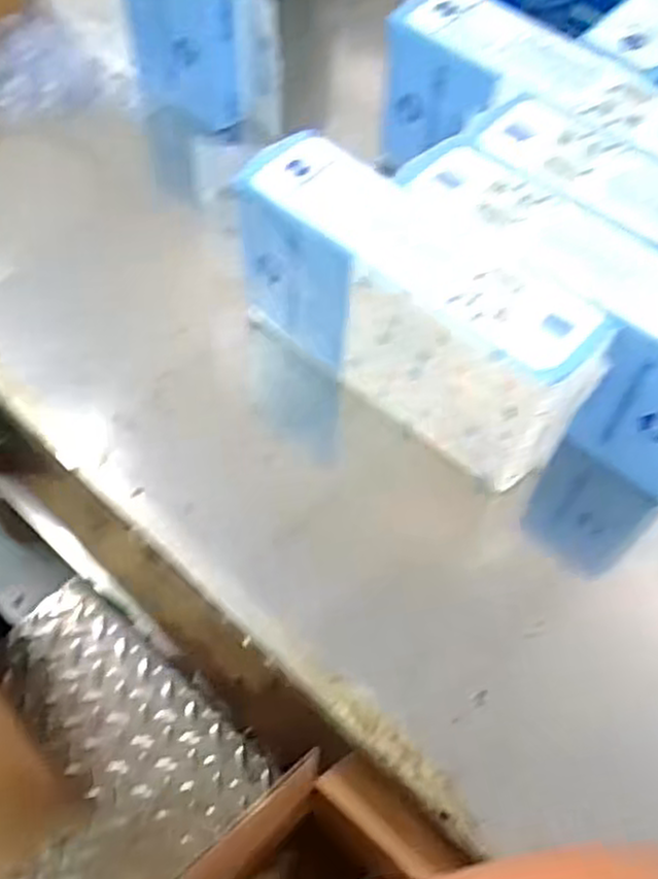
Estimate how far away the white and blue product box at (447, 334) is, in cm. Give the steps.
Edge pixels: (233, 186), (579, 410)
Physical size ≈ 36.0 cm
Size in pixels = sqrt((579 - 233)^2 + (410 - 186)^2) = 412 px
Focal length ≈ 790 px
Distance from the camera = focal length * physical size / size in pixels = 790 * 36.0 / 412 = 69.0 cm
